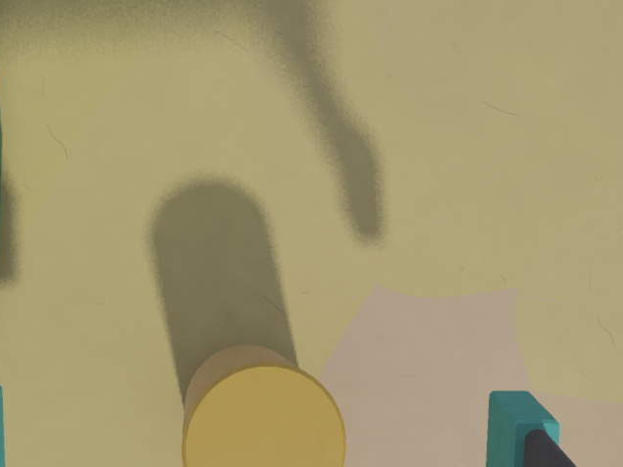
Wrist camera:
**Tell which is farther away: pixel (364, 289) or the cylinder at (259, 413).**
Pixel (364, 289).

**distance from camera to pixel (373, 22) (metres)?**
0.205 metres.

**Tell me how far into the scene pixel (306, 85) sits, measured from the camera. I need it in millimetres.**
199 millimetres.

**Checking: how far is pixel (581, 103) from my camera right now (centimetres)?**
21.4 centimetres.

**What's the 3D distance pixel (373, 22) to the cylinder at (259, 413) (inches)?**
4.9 inches.

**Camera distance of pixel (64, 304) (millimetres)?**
182 millimetres.

